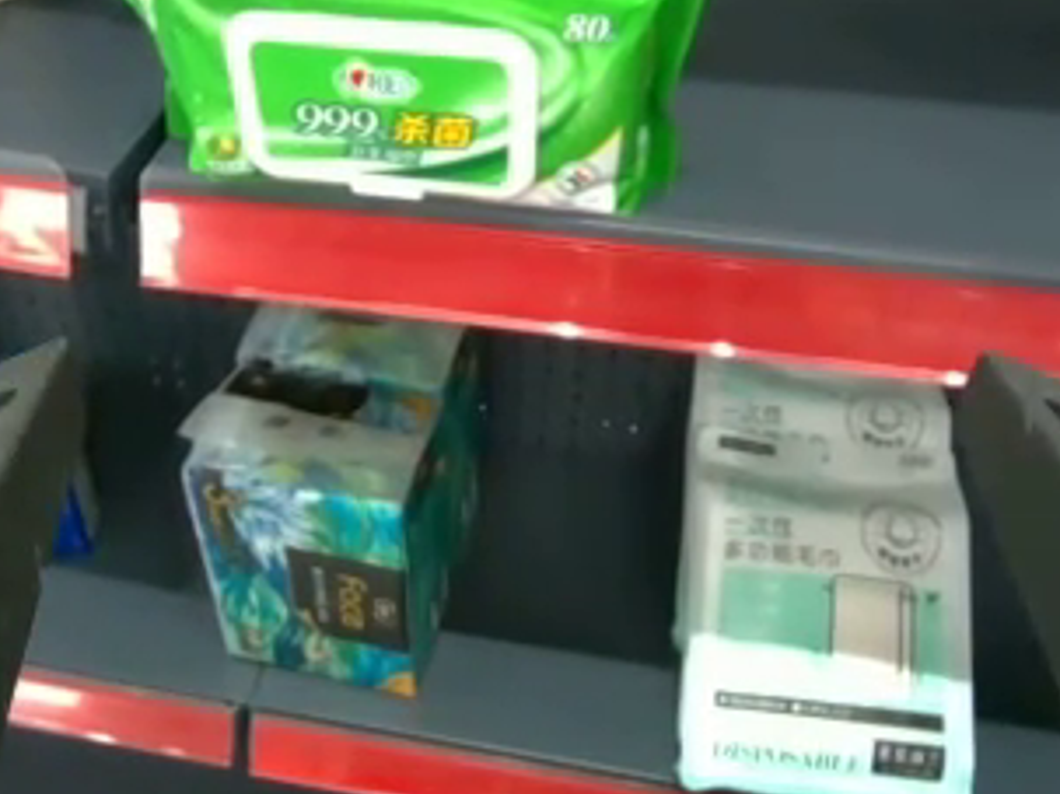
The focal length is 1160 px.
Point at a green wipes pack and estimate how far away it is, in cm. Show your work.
Pixel: (397, 57)
Edge pixels: (156, 47), (684, 61)
Size in the image = √((684 − 156)² + (61 − 47)²) = 528 px
Physical size ≈ 19.4 cm
Depth = focal length × physical size ÷ size in the image = 1160 × 19.4 ÷ 528 = 42.6 cm
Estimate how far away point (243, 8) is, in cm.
40.5
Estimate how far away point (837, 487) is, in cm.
74.4
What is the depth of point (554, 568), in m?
0.820
